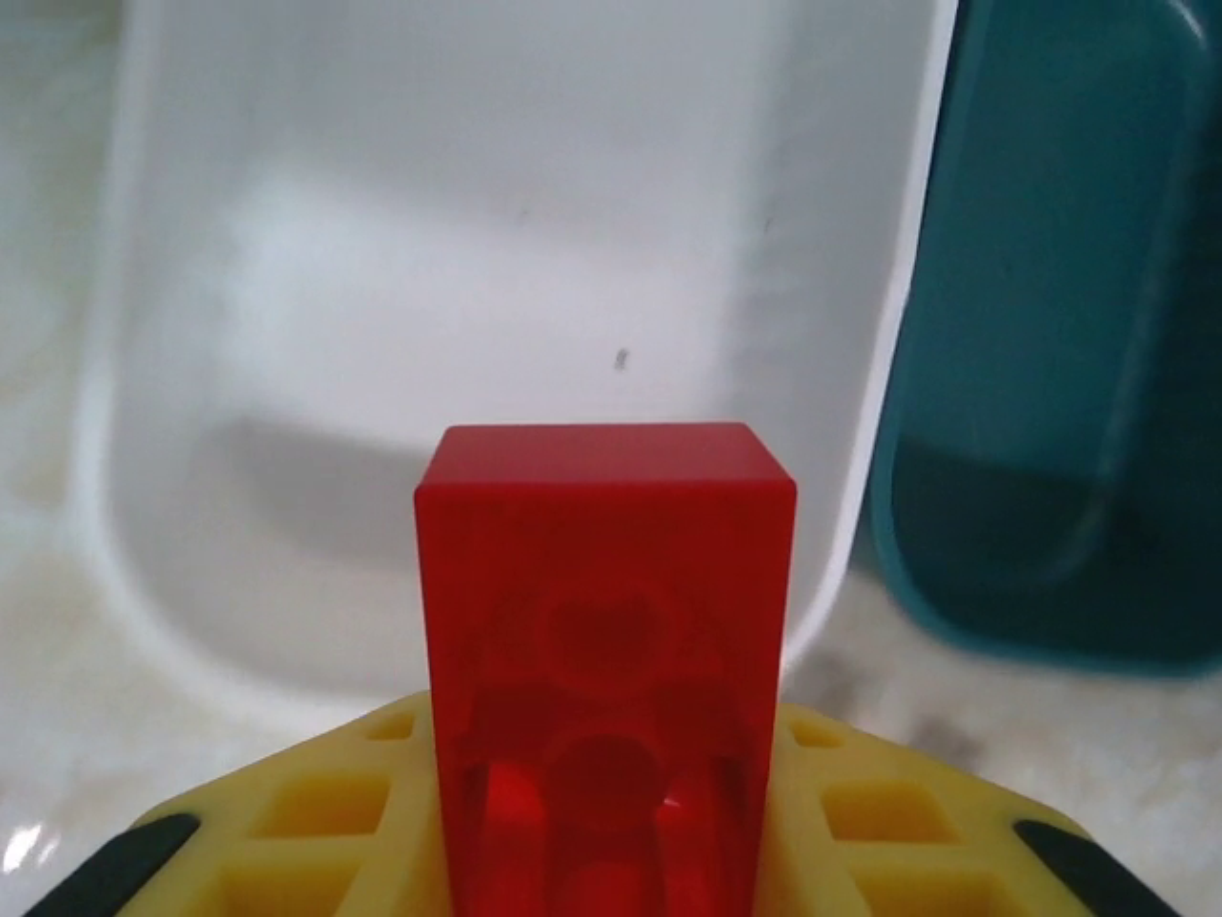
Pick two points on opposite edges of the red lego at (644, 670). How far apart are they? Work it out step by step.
Actual size ~ 3.0 cm
Edge pixels: (430, 670), (778, 670)
Size in the image = 778 - 430 = 348 px
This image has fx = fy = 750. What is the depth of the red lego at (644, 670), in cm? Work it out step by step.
Distance from the camera = focal length * actual size / size in the image = 750 * 3.0 / 348 = 6.5 cm
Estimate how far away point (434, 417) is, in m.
0.211
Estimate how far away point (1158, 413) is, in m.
0.270
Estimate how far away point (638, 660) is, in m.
0.064
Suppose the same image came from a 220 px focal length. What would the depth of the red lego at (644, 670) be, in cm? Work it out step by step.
Distance from the camera = focal length * actual size / size in the image = 220 * 3.0 / 348 = 1.9 cm
